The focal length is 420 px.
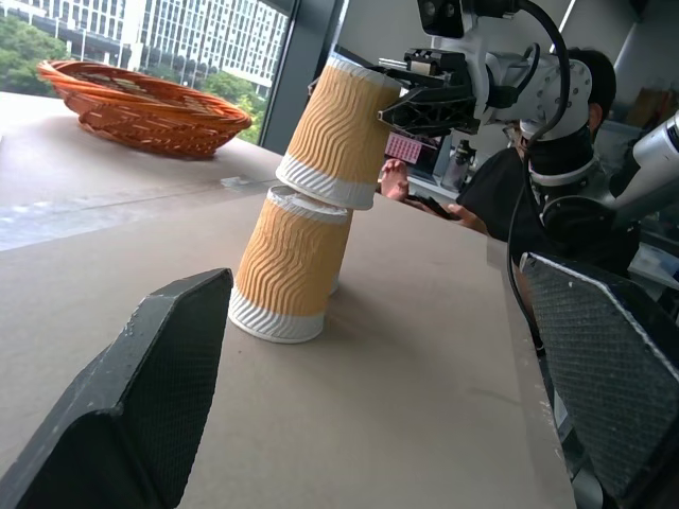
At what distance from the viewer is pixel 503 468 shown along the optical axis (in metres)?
0.215

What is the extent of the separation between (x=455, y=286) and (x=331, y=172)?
0.830 ft

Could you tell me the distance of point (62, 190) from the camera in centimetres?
37.1

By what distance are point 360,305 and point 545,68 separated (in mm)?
251

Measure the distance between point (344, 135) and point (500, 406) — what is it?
200 millimetres

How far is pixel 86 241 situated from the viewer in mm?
299

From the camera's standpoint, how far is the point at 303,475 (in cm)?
17.3

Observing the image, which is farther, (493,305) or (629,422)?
(493,305)

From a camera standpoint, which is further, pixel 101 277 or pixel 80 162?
pixel 80 162

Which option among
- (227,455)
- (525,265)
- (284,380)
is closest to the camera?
(525,265)

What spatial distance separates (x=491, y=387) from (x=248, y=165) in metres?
0.531

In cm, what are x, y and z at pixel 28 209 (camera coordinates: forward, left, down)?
(31.5, 23.8, -3.6)

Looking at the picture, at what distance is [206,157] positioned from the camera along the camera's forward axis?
0.652 metres

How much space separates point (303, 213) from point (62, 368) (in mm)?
143

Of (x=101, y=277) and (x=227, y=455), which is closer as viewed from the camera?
(x=227, y=455)

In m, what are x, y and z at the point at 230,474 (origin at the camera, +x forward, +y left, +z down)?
(0.162, 0.043, 0.085)

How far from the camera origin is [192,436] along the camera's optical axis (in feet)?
0.243

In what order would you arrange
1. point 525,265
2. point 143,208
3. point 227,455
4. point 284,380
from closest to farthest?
1. point 525,265
2. point 227,455
3. point 284,380
4. point 143,208

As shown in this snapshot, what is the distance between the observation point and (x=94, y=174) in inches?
17.09

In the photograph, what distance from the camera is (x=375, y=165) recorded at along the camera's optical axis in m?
0.274

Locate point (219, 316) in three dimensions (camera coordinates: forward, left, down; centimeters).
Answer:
(9.0, 2.6, 1.3)

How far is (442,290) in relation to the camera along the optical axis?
0.438 metres
